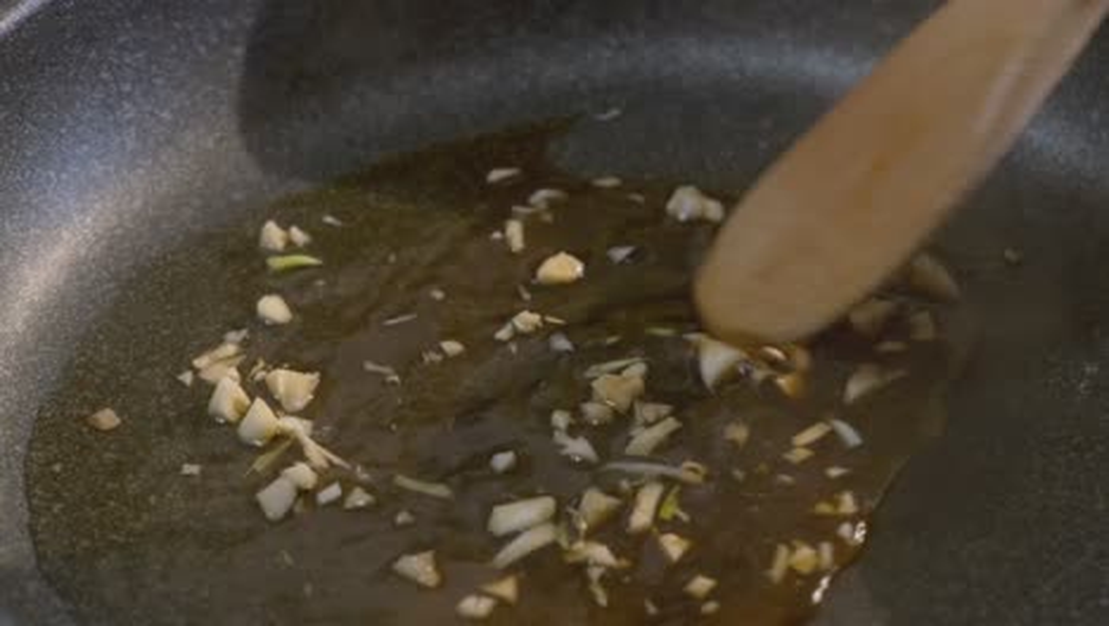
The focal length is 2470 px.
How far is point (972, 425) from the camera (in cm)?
39.0
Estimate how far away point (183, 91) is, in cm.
45.1
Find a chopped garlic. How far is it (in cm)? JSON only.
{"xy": [520, 515], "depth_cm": 37.3}
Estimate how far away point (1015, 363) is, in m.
0.400
